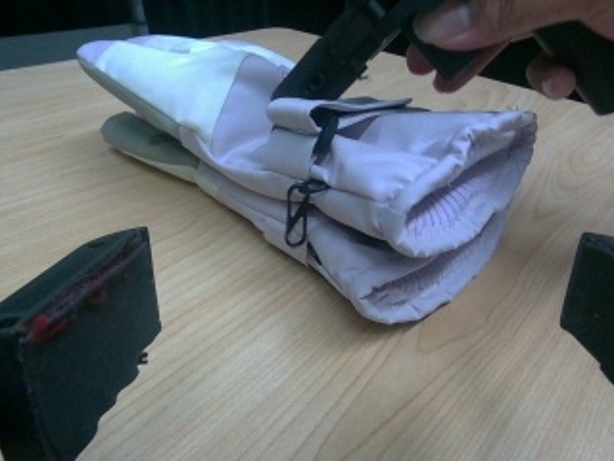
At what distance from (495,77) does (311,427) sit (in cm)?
48.5

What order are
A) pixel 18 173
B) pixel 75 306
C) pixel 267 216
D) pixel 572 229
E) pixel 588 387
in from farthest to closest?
pixel 18 173
pixel 572 229
pixel 267 216
pixel 588 387
pixel 75 306

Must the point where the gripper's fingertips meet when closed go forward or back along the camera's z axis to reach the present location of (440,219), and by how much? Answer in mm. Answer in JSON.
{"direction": "forward", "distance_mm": 40}

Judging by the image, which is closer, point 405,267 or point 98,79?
point 405,267

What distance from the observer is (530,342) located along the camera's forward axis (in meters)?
0.161

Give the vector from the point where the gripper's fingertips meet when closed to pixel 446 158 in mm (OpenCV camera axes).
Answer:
(34, -32, 28)

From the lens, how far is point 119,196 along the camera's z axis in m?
0.238

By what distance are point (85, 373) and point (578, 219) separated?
0.831ft

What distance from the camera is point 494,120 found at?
151 millimetres

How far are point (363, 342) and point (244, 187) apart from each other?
0.308 ft

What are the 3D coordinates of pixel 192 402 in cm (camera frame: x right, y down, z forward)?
(-3.8, 5.7, 13.8)

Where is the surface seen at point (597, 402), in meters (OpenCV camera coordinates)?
(0.101, 0.060, 0.141)

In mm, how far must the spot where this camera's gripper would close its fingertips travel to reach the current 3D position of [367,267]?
41

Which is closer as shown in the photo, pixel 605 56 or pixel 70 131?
pixel 605 56

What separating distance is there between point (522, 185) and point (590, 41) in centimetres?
12.2

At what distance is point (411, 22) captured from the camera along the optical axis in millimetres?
153

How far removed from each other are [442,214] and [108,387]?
0.122 m

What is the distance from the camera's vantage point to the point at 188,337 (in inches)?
6.30

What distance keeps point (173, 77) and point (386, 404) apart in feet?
0.585

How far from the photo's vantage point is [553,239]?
0.217 m

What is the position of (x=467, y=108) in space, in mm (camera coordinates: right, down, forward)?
(146, -111, 374)

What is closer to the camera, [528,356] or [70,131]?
[528,356]

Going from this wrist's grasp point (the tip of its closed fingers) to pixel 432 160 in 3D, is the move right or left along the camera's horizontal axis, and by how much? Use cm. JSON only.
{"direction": "right", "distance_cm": 3.1}

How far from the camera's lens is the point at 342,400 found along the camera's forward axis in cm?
14.0

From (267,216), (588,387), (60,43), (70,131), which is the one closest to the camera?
(588,387)

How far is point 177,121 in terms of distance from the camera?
0.202 m

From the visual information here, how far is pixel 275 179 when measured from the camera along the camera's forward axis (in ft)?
0.592
